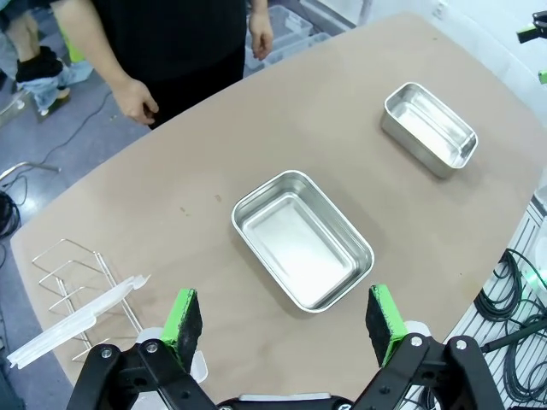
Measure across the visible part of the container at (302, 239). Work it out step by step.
Actual size ≈ 12.9 cm
Opposite edges: (267, 269), (337, 209)
Size in the image = √((337 − 267)² + (269 − 209)²) = 92 px
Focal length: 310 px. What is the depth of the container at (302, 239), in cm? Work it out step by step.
Depth = focal length × actual size / size in the image = 310 × 12.9 / 92 = 43.5 cm
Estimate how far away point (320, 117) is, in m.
0.55
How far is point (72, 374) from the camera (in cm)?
35.3
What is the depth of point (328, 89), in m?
0.58
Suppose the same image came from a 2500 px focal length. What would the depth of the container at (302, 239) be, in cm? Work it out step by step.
Depth = focal length × actual size / size in the image = 2500 × 12.9 / 92 = 350.5 cm
